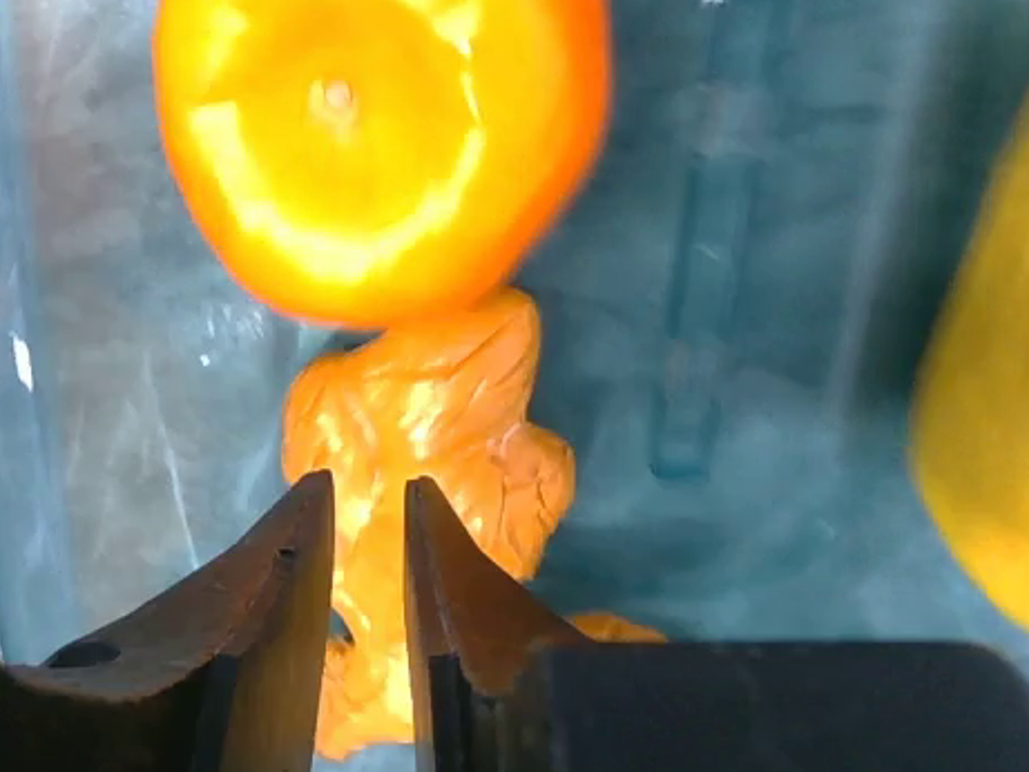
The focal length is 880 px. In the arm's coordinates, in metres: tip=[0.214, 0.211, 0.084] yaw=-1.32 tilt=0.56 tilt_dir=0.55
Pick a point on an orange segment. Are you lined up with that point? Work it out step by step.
Orange segment: pixel (436, 427)
Going straight down, the gripper lands at: (402, 424)
Gap right in the image ≈ 0.007 m
Gap up in the image ≈ 0.000 m
Image right, in the arm's axes = (cos(yaw), sin(yaw)) = (cos(-1.32), sin(-1.32)) = (0.248, -0.969)
Image up, in the arm's axes = (-sin(yaw), cos(yaw)) = (0.969, 0.248)
Move = gap right · image right + gap up · image up = 0.007 · (0.248, -0.969) + 0.000 · (0.969, 0.248) = (0.002, -0.007) m
Goal = tip + move = (0.214, 0.211) + (0.002, -0.007) = (0.216, 0.204) m
Distance to move = √(0.002² + (-0.007)²) = 0.007 m
Lined up (within 0.02 m)? 0.007 < 0.02, so yes
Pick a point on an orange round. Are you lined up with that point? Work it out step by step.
Orange round: pixel (369, 81)
Going straight down, the gripper lands at: (402, 424)
Gap right in the image ≈ -0.002 m
Gap up in the image ≈ 0.066 m
Image right, in the arm's axes = (cos(yaw), sin(yaw)) = (cos(-1.32), sin(-1.32)) = (0.248, -0.969)
Image up, in the arm's axes = (-sin(yaw), cos(yaw)) = (0.969, 0.248)
Move = gap right · image right + gap up · image up = -0.002 · (0.248, -0.969) + 0.066 · (0.969, 0.248) = (0.063, 0.018) m
Goal = tip + move = (0.214, 0.211) + (0.063, 0.018) = (0.277, 0.229) m
Distance to move = √(0.063² + 0.018²) = 0.066 m
Lined up (within 0.02 m)? 0.066 ≥ 0.02, so no
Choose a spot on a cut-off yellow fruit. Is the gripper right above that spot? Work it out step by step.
Cut-off yellow fruit: pixel (1016, 371)
Going straight down, the gripper lands at: (402, 424)
Gap right in the image ≈ 0.111 m
Gap up in the image ≈ 0.018 m
Image right, in the arm's axes = (cos(yaw), sin(yaw)) = (cos(-1.32), sin(-1.32)) = (0.248, -0.969)
Image up, in the arm's axes = (-sin(yaw), cos(yaw)) = (0.969, 0.248)
Move = gap right · image right + gap up · image up = 0.111 · (0.248, -0.969) + 0.018 · (0.969, 0.248) = (0.045, -0.103) m
Goal = tip + move = (0.214, 0.211) + (0.045, -0.103) = (0.259, 0.108) m
Distance to move = √(0.045² + (-0.103)²) = 0.112 m
Lined up (within 0.02 m)? 0.112 ≥ 0.02, so no
